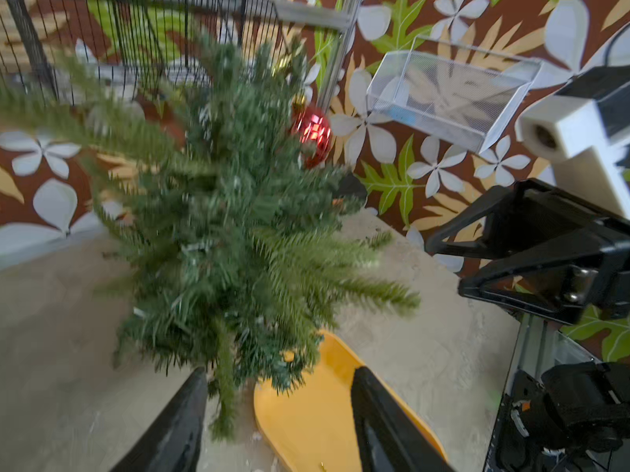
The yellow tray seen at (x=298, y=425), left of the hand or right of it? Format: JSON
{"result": "right"}
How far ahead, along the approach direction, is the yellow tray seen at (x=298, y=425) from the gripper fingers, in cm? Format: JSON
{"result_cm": 15.5}
